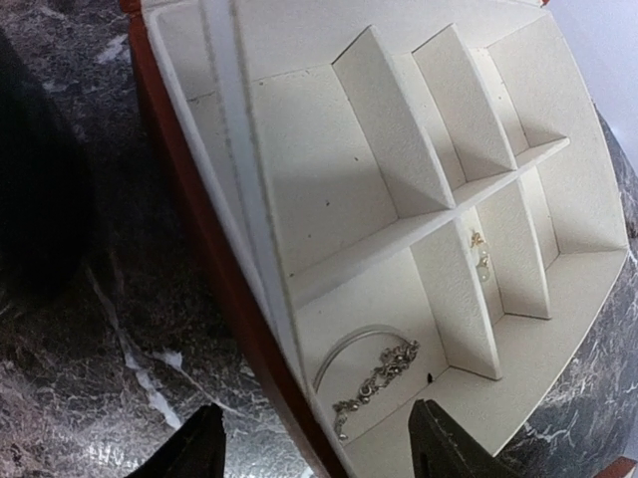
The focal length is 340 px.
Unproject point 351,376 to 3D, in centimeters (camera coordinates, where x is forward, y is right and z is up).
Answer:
(14.0, 1.8, -5.9)

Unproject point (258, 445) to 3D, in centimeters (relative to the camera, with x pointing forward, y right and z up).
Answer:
(12.5, -2.2, -8.7)

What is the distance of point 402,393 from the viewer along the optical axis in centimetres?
14.8

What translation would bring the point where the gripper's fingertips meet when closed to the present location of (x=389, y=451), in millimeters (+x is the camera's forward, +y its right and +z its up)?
(29, 30, -34)

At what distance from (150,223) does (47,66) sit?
8.5 centimetres

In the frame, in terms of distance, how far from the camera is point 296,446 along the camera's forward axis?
5.17 inches

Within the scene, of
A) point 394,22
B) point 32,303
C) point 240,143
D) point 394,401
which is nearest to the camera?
point 240,143

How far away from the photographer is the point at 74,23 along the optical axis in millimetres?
104

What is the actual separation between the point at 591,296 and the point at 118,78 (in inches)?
10.05

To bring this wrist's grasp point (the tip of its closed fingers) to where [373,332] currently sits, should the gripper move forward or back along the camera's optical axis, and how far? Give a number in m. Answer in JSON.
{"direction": "forward", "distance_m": 0.051}

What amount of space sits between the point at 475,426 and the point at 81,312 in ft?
0.515

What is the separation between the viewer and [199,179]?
6.7 centimetres

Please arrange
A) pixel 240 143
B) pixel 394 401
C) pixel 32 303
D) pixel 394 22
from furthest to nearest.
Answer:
1. pixel 394 401
2. pixel 394 22
3. pixel 32 303
4. pixel 240 143

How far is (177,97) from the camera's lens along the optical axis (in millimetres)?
64

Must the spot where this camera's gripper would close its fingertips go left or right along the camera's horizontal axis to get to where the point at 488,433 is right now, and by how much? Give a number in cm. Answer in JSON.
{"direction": "right", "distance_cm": 6.6}

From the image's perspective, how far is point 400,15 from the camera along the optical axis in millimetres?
114

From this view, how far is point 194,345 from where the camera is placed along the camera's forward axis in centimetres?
12.0

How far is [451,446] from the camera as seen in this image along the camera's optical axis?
6.7 cm

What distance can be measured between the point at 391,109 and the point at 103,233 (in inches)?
4.70

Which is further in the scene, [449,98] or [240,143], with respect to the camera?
[449,98]

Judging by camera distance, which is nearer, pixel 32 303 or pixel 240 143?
pixel 240 143

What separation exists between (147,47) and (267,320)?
0.223 ft

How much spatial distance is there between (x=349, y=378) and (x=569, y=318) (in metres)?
0.120

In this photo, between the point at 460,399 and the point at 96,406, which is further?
the point at 460,399

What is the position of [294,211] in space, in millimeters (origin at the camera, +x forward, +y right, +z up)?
(135, -6, 11)

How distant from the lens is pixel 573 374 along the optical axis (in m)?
0.232

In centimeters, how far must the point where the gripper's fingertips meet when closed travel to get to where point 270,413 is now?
4.5
